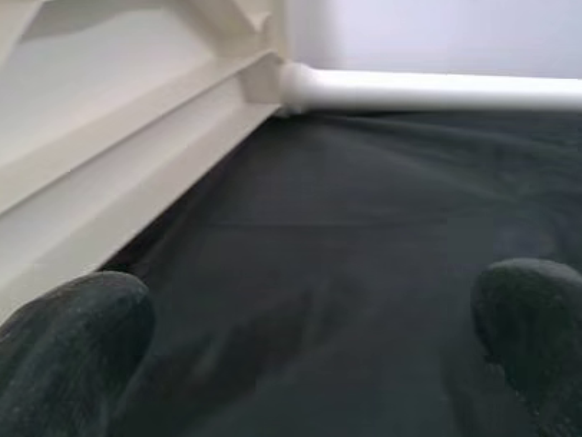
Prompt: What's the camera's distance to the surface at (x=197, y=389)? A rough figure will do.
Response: Approx. 203 mm.

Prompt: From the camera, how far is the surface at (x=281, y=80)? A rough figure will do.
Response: Approx. 507 mm.

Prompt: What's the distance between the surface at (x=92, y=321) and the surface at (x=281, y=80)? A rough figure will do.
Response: Approx. 450 mm.

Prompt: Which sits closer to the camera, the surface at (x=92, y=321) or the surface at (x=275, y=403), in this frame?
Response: The surface at (x=92, y=321).

